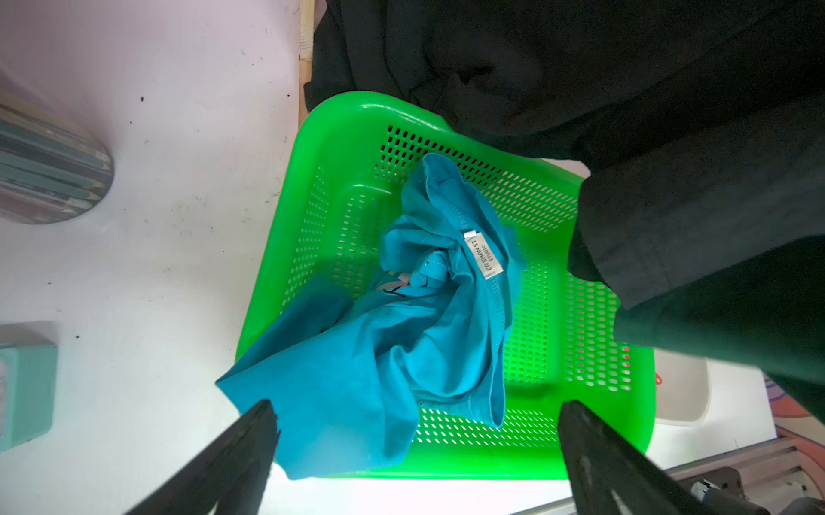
Please check if the fingers are aligned to the green basket @ (365, 140) within 1 inch. Reply YES or NO.
=> NO
How far should the end effector advance along its axis to be level with the green basket @ (365, 140)?
=> 8.5 inches
